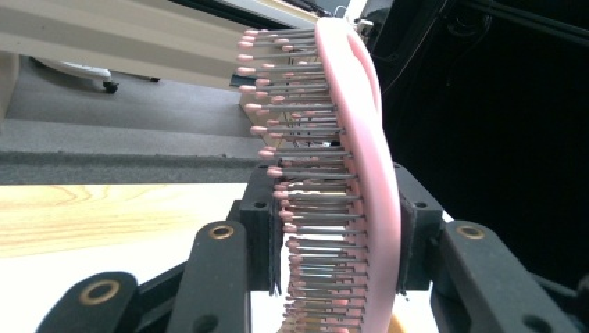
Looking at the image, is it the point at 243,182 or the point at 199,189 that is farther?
the point at 243,182

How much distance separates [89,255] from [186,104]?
1713 mm

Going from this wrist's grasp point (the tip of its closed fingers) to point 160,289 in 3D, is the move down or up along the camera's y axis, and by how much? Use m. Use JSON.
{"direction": "down", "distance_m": 0.019}

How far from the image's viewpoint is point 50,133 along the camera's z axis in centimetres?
119.2

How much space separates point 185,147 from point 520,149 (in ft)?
4.55

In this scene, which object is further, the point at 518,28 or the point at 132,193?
the point at 518,28

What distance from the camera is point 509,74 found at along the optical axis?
1.08 metres

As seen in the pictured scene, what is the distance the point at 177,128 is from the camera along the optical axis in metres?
1.57

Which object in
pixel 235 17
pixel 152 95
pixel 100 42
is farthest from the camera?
pixel 152 95

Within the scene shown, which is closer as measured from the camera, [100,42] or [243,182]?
[100,42]

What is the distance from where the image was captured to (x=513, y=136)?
1.07 m

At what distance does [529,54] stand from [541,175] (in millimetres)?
414

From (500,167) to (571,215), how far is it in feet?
0.83

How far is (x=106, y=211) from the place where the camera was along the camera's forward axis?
284mm

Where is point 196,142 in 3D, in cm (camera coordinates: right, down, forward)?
(-50.2, -12.5, 153.9)

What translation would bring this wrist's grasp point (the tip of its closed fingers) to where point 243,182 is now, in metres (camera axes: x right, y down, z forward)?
(-0.253, 0.068, 1.322)

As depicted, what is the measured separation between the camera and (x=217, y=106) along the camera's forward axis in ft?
6.39

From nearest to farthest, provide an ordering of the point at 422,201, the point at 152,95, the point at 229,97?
the point at 422,201 → the point at 152,95 → the point at 229,97

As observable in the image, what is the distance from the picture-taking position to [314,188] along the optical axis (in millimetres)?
91

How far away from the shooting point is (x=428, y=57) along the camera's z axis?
1.26 metres

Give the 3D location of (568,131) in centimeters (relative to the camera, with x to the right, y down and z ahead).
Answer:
(85.2, -11.1, 93.0)

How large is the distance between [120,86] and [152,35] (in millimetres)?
734

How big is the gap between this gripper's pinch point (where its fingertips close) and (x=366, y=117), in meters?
0.04

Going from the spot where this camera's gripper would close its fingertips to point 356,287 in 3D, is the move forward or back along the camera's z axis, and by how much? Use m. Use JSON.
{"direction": "back", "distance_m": 0.029}

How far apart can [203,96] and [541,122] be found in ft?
5.77

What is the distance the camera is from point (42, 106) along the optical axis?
4.268 feet

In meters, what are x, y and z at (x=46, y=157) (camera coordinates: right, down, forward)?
(-0.907, -0.034, 1.091)
